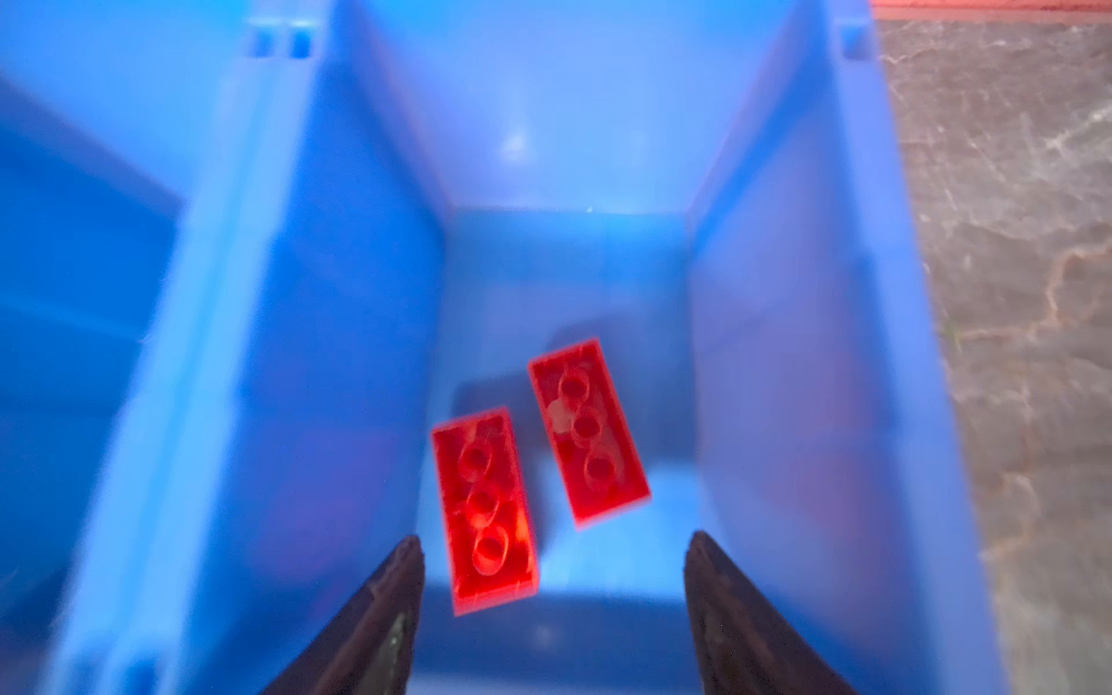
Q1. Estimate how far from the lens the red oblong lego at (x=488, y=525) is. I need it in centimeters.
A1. About 15.4 centimeters.

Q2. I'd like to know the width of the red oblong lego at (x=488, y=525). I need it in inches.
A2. About 1.3 inches.

